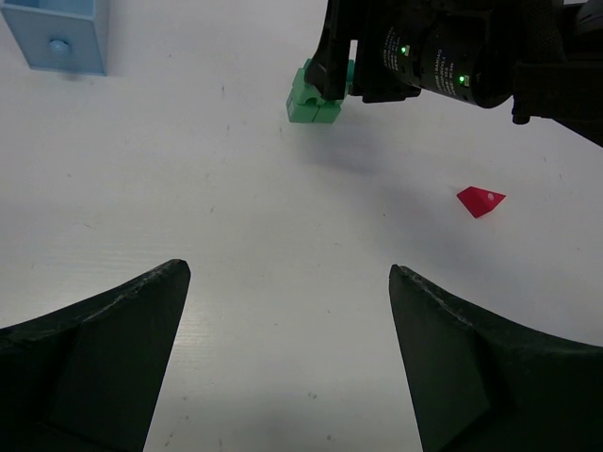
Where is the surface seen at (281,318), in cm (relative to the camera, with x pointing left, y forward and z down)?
(2.0, 37.4, 9.0)

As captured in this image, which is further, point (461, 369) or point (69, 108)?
point (69, 108)

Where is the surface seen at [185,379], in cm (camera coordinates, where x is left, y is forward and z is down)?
(10.4, 33.0, 13.5)

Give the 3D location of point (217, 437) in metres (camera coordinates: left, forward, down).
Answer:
(0.074, 0.322, 0.182)

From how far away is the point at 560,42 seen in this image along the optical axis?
0.195 meters

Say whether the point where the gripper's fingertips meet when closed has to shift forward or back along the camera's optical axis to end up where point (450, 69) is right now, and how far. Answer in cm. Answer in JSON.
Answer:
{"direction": "forward", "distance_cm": 9.2}

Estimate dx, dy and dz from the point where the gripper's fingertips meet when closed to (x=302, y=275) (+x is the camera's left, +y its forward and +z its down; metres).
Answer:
(-0.008, 0.248, 0.033)

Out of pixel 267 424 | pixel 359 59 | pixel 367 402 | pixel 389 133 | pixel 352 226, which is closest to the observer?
pixel 359 59

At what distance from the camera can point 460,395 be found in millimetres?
83

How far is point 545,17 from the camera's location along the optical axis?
0.197 m

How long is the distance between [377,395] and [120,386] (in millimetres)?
333

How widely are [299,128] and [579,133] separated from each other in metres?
0.306

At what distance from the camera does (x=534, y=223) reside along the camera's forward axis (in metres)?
0.531

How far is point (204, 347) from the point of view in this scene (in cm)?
34.4

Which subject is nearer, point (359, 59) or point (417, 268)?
point (359, 59)

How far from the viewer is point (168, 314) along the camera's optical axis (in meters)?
0.131

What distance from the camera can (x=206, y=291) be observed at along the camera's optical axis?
1.187 ft

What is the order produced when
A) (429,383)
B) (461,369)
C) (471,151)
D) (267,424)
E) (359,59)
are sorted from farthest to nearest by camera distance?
(471,151) > (267,424) > (359,59) > (429,383) > (461,369)

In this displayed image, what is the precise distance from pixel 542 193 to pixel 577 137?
17.2cm

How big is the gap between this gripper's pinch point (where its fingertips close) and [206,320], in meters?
0.231

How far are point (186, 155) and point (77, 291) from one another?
17.3cm

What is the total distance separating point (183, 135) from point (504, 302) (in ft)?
1.446

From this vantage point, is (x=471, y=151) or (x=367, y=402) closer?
(x=367, y=402)

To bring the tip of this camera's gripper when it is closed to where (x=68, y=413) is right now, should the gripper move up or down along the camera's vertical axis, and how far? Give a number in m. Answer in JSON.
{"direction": "down", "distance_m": 0.022}

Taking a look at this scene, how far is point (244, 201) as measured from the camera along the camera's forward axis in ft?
1.334

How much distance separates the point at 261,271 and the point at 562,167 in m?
0.530

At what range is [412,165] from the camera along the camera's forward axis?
49.9 cm
